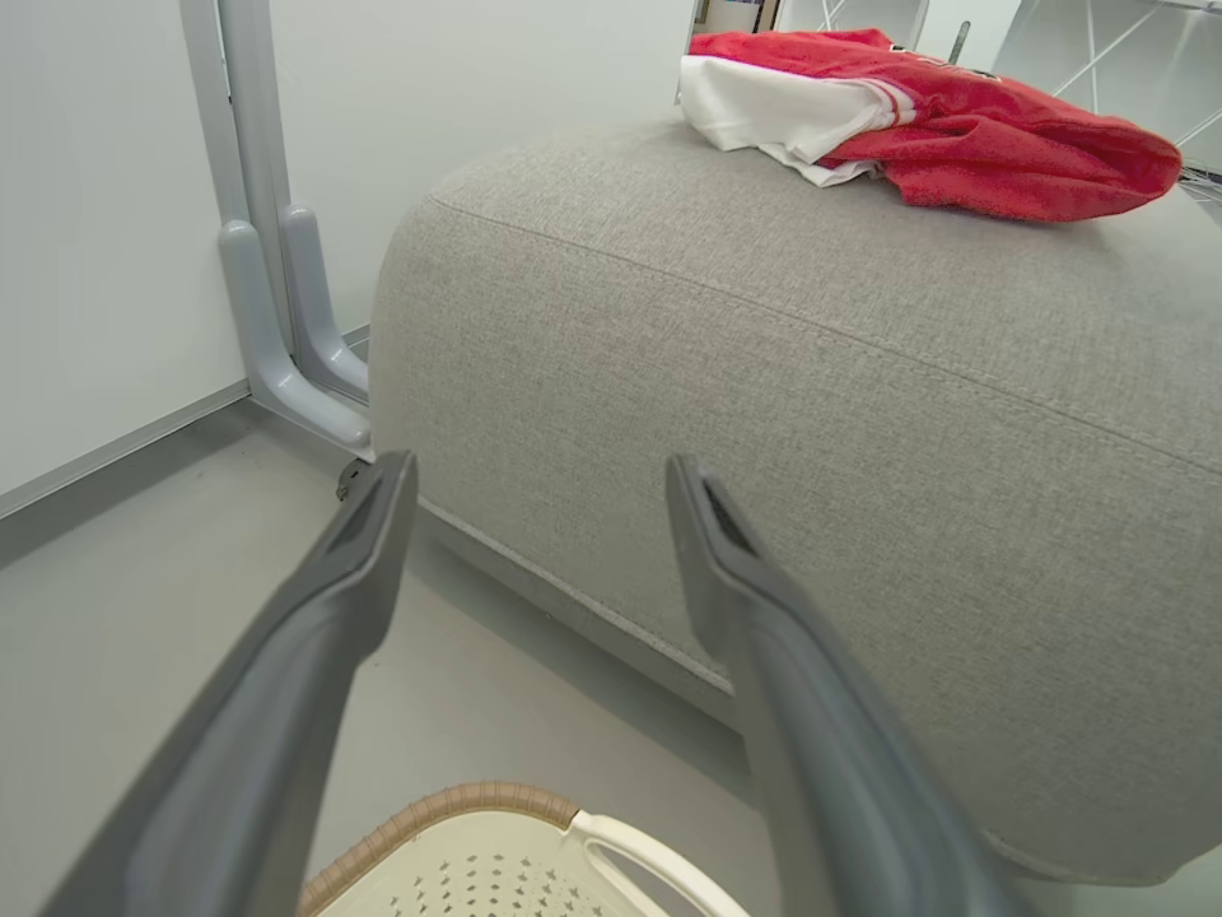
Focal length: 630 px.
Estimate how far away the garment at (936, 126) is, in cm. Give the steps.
True size ≈ 26.3 cm
Endpoints: (682, 69), (1176, 180)
Apparent size = √((1176 - 682)² + (180 - 69)²) = 506 px
Depth = focal length · true size / apparent size = 630 · 26.3 / 506 = 32.7 cm
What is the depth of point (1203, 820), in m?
0.246
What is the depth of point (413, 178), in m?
0.716
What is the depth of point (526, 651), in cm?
49.3
